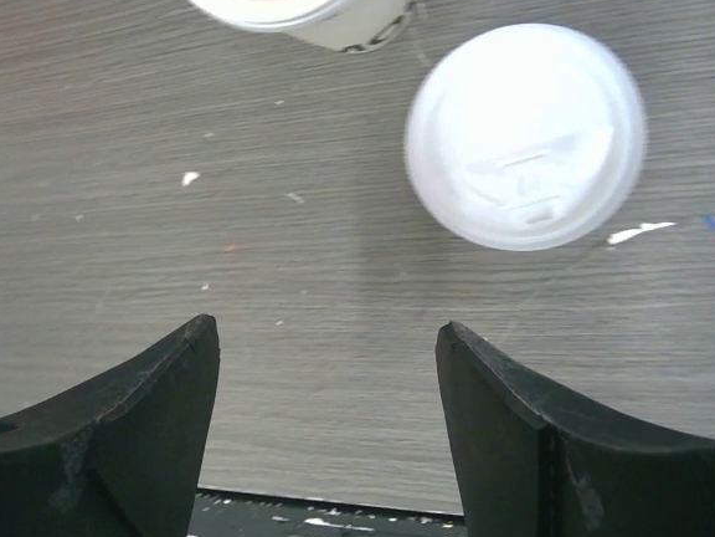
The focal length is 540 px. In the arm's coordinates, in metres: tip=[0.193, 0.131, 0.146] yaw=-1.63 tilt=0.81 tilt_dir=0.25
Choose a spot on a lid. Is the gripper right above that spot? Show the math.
Lid: pixel (524, 128)
Going straight down, the gripper lands at: (411, 275)
Gap right in the image ~ 0.053 m
Gap up in the image ~ 0.068 m
Image right, in the arm's axes = (cos(yaw), sin(yaw)) = (cos(-1.63), sin(-1.63)) = (-0.059, -0.998)
Image up, in the arm's axes = (-sin(yaw), cos(yaw)) = (0.998, -0.059)
Move = gap right * image right + gap up * image up = 0.053 * (-0.059, -0.998) + 0.068 * (0.998, -0.059) = (0.065, -0.057) m
New position = tip + move = (0.193, 0.131) + (0.065, -0.057) = (0.258, 0.074) m
Distance to move = sqrt(0.065**2 + (-0.057)**2) = 0.086 m
Lined up (within 0.02 m)? 0.086 >= 0.02, so no
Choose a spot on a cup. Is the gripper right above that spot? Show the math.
Cup: pixel (341, 6)
Going straight down, the gripper lands at: (411, 275)
Gap right in the image ~ -0.004 m
Gap up in the image ~ 0.097 m
Image right, in the arm's axes = (cos(yaw), sin(yaw)) = (cos(-1.63), sin(-1.63)) = (-0.059, -0.998)
Image up, in the arm's axes = (-sin(yaw), cos(yaw)) = (0.998, -0.059)
Move = gap right * image right + gap up * image up = -0.004 * (-0.059, -0.998) + 0.097 * (0.998, -0.059) = (0.097, -0.002) m
New position = tip + move = (0.193, 0.131) + (0.097, -0.002) = (0.290, 0.129) m
Distance to move = sqrt(0.097**2 + (-0.002)**2) = 0.097 m
Lined up (within 0.02 m)? 0.097 >= 0.02, so no
